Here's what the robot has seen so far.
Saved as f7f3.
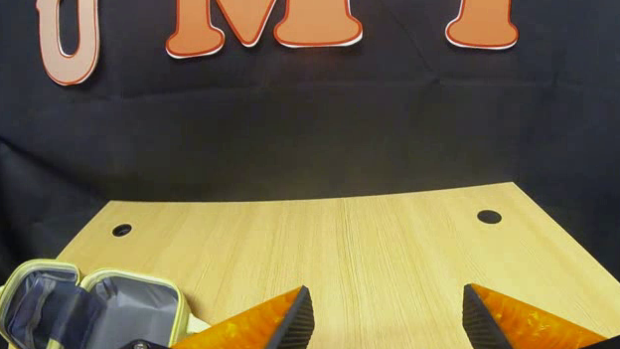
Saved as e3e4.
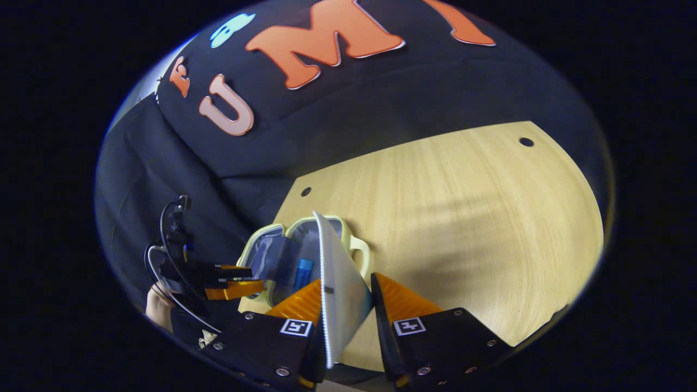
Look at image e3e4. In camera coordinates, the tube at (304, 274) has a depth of 15.5in.
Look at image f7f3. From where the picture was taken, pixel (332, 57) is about 21.4in away.
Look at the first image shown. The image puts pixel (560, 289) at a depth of 14.4in.
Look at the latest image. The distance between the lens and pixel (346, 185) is 24.6in.
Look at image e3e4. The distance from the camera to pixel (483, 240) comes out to 10.4in.
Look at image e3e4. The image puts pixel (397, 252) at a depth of 14.0in.
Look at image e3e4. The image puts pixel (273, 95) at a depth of 17.0in.
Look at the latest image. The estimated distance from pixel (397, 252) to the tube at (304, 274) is 9.2in.
